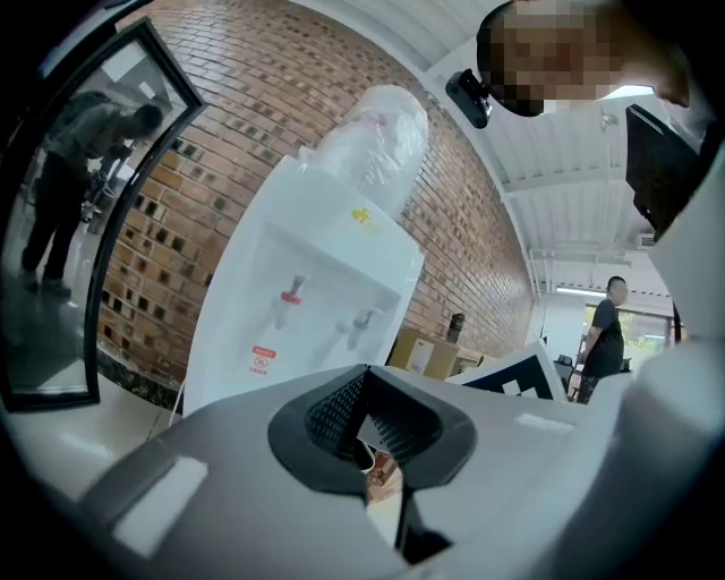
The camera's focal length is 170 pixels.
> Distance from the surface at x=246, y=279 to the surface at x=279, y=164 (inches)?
Around 5.8 inches, point to point.
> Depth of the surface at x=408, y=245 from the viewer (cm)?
28.9 centimeters from the camera.
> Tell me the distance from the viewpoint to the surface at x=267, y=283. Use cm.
Looks like 19.0 centimeters.
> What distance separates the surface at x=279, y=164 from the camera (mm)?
The camera is 174 millimeters from the surface at x=279, y=164.
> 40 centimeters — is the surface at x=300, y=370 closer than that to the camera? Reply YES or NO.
YES
